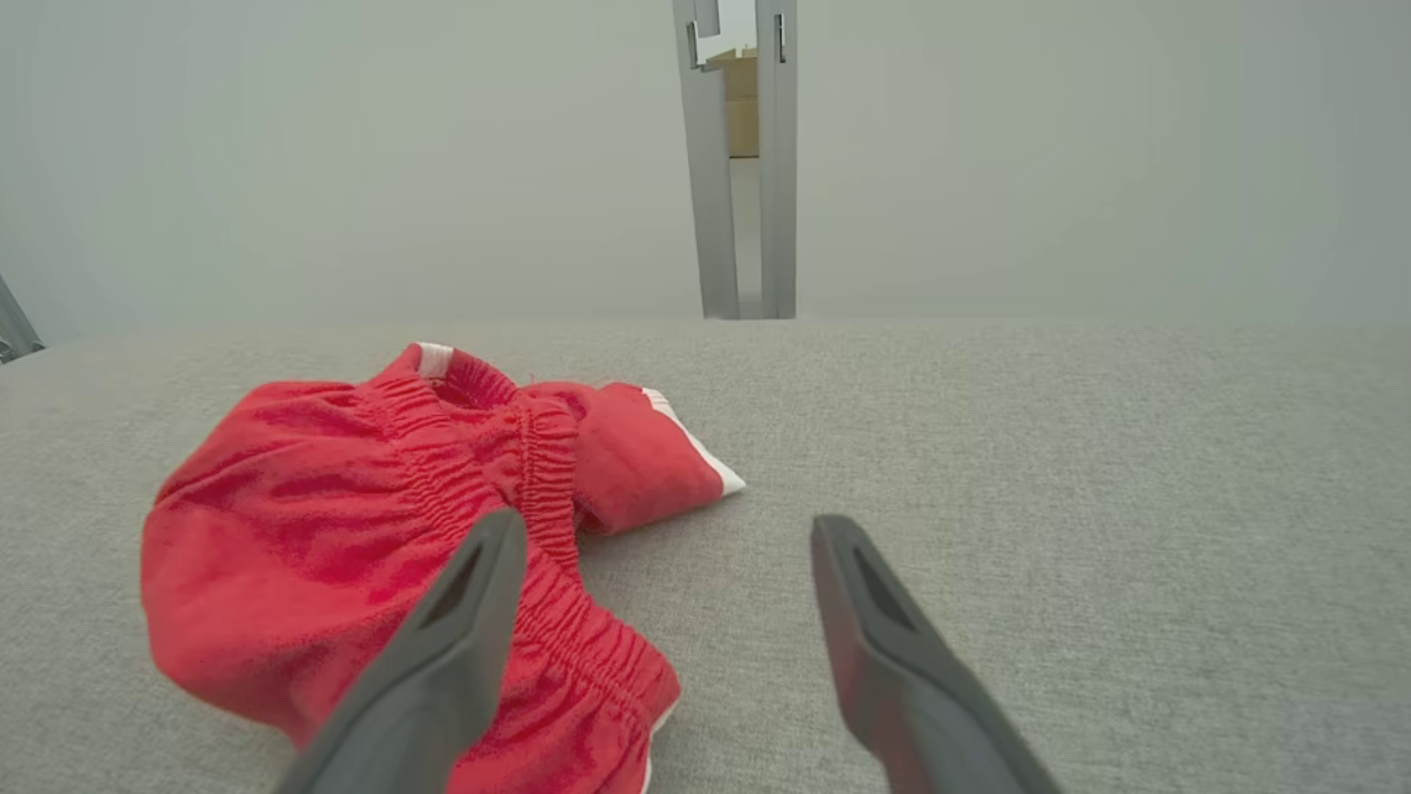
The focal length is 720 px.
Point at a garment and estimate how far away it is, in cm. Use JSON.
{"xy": [319, 509], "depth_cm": 17.0}
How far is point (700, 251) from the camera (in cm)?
71.2
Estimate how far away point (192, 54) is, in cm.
71.4
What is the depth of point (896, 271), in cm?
66.9
